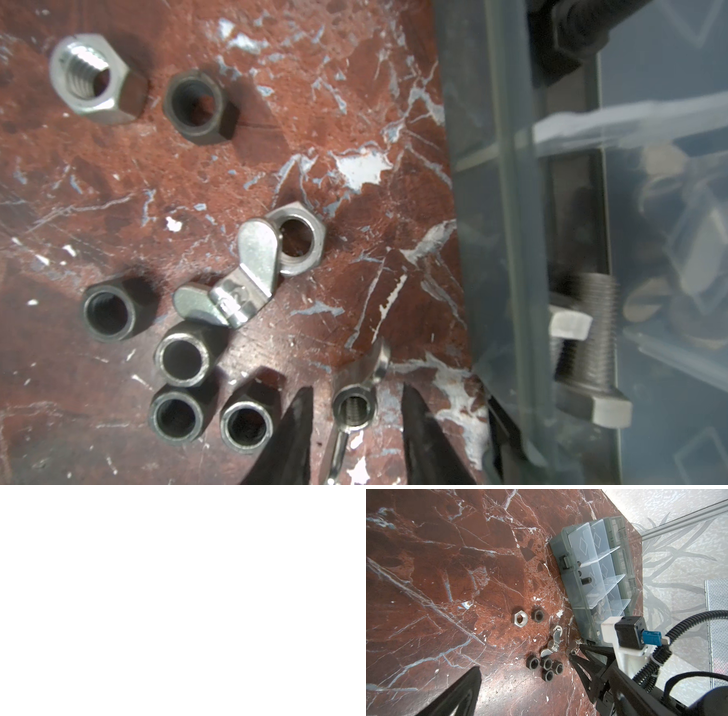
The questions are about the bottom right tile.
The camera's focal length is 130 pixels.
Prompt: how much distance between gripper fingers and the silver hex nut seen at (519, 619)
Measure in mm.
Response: about 134 mm

